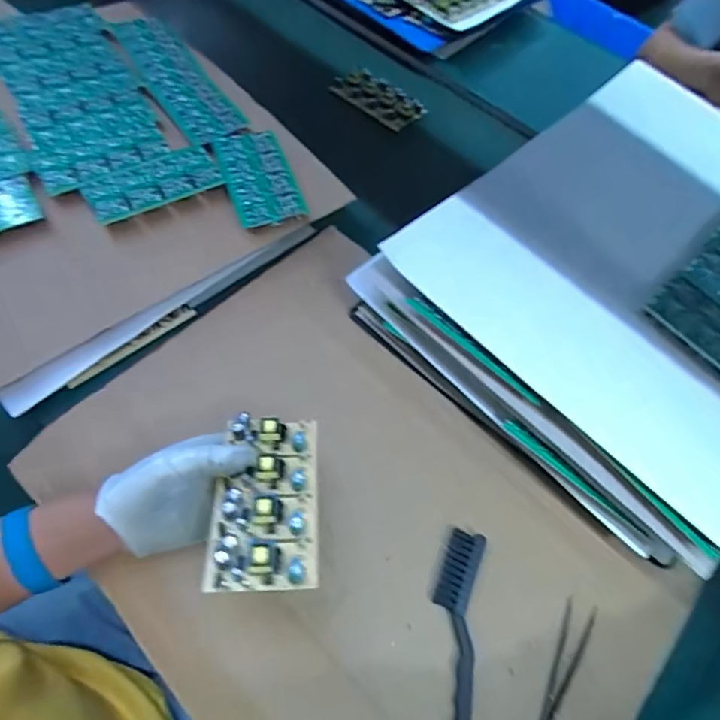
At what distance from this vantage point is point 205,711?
14.61 inches

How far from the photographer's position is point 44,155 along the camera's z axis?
1.798ft

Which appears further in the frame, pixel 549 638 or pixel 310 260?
pixel 310 260

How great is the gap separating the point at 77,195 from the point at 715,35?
40.08 inches

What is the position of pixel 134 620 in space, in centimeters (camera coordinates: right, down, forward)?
(-17.9, 20.6, 39.0)

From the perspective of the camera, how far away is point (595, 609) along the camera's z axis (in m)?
0.408

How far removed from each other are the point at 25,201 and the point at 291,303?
0.979ft

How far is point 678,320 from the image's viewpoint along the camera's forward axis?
42.8 cm

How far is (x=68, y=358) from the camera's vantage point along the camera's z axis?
0.453 meters

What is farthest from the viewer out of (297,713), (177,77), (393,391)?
(177,77)

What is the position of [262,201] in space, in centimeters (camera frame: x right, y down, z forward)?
(-10.7, -17.5, 54.3)

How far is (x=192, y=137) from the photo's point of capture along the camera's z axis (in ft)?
1.953

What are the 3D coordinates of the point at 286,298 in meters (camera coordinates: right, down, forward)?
(-0.081, -0.068, 0.544)

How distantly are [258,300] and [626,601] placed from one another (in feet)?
1.467

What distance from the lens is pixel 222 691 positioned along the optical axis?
377mm

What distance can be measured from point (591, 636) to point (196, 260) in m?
0.513

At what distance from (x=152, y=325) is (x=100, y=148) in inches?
9.25

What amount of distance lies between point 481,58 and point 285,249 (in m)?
0.730

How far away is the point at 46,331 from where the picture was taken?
1.791 feet

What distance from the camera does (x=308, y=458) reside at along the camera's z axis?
15.57 inches

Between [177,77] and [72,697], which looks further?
[177,77]

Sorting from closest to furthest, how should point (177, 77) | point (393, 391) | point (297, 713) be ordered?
point (297, 713), point (393, 391), point (177, 77)

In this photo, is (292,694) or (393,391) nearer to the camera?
(292,694)
